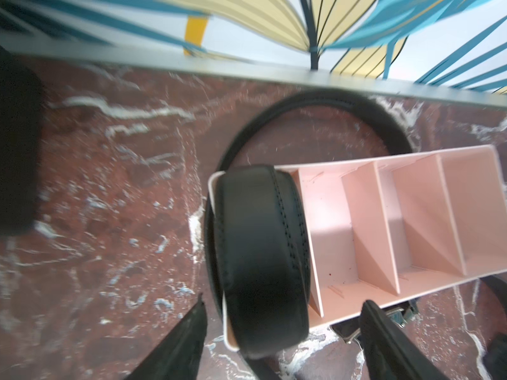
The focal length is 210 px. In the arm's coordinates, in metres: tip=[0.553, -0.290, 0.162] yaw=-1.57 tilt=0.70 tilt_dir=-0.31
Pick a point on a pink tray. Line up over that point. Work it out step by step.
Pink tray: at (412, 230)
Where the gripper would land: (283, 308)
Error right in the picture: about 0.185 m
Error up in the picture: about 0.035 m
Picture right, in the arm's axes = (cos(yaw), sin(yaw)) = (cos(-1.57), sin(-1.57)) = (0.001, -1.000)
Picture up, in the arm's axes = (-sin(yaw), cos(yaw)) = (1.000, 0.001)
Move = error right * picture right + error up * picture up = 0.185 * (0.001, -1.000) + 0.035 * (1.000, 0.001) = (0.035, -0.185) m
Target = tip + move = (0.553, -0.290) + (0.035, -0.185) = (0.588, -0.475) m
Length of the move = sqrt(0.035^2 + (-0.185)^2) = 0.188 m
Lined up before the move (within 0.02 m)? 0.188 >= 0.02, so no
